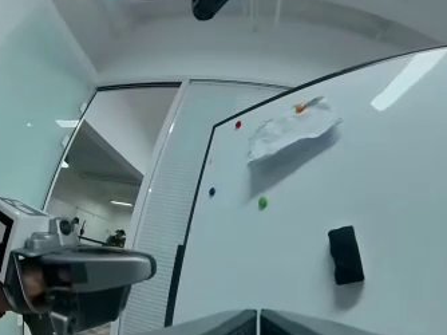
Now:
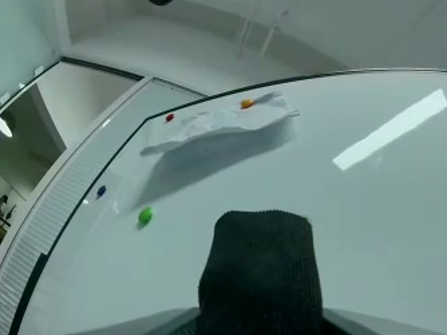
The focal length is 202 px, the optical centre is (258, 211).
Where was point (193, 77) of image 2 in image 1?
[223, 66]
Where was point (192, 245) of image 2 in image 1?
[302, 209]
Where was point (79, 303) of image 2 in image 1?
[233, 261]
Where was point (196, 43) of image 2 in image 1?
[210, 33]
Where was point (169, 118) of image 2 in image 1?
[238, 125]
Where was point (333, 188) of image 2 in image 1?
[372, 165]
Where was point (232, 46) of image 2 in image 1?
[244, 23]
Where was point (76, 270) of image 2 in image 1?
[220, 243]
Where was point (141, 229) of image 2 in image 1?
[263, 208]
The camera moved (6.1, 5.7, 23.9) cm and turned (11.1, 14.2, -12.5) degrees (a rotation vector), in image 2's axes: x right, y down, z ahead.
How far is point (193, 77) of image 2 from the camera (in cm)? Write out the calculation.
Same point in image 1: (223, 66)
Lens distortion: too large to triangulate
Depth ~ 140.5 cm
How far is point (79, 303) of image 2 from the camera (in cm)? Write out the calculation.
Same point in image 1: (233, 261)
Lens distortion: too large to triangulate
Depth ~ 26.7 cm
